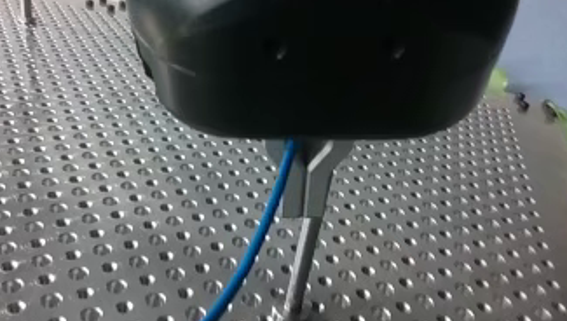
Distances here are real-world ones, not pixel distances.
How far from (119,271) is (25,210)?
2.90 inches

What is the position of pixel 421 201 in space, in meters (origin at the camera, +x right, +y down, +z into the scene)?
(0.094, 0.028, 0.363)

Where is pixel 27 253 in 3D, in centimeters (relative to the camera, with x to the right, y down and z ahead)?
(-12.4, 4.5, 25.2)

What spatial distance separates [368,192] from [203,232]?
0.410 ft

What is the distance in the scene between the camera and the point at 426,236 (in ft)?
1.074

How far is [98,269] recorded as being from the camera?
0.251 meters

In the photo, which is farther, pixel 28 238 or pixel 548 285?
pixel 548 285

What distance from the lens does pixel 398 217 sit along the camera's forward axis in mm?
340

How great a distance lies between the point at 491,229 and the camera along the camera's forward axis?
346 mm

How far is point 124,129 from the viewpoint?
0.385 metres

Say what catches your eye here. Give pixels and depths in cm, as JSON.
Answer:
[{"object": "thin post", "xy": [295, 281], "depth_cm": 23.4}]

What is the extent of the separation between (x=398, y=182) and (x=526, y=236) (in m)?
0.089

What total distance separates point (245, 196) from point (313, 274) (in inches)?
3.07

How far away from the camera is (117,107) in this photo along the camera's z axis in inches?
16.43

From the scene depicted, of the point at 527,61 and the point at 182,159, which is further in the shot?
the point at 527,61

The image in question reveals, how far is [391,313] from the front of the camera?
258 millimetres

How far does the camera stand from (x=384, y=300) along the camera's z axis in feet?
0.870

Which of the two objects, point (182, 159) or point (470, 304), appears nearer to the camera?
point (470, 304)
